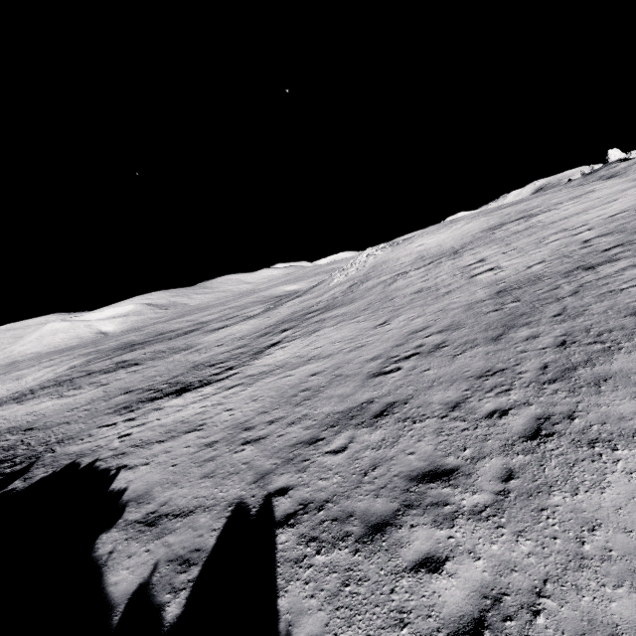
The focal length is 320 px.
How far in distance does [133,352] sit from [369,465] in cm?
5166

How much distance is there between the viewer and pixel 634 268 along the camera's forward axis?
1201 centimetres

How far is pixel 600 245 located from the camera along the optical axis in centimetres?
1556

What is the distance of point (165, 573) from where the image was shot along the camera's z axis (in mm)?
6934

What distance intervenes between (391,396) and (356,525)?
191 inches

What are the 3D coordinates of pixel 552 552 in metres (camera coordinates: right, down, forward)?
(3.50, 3.50, 4.76)

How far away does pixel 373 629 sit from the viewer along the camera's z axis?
4648 millimetres

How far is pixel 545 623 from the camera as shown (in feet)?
13.3

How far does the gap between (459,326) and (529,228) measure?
17.6m

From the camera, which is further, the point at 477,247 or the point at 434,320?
the point at 477,247

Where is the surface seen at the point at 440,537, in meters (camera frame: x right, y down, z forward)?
(2.16, 3.85, 5.59)

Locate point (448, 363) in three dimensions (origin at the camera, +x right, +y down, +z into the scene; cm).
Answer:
(464, 160, 1128)

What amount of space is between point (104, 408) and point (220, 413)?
1333 cm

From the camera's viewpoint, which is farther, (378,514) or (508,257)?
(508,257)

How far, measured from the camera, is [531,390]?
825 cm

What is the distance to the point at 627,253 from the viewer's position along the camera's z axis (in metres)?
13.4

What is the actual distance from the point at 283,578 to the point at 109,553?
209 inches

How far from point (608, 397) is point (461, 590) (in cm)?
539

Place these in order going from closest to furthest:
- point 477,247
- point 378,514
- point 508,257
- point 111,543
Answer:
point 378,514 < point 111,543 < point 508,257 < point 477,247

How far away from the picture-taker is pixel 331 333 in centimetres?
2122

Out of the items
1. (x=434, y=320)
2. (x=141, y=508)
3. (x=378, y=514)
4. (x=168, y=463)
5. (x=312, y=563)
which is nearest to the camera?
(x=312, y=563)

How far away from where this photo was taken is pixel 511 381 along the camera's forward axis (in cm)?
891

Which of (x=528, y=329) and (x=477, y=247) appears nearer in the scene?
(x=528, y=329)
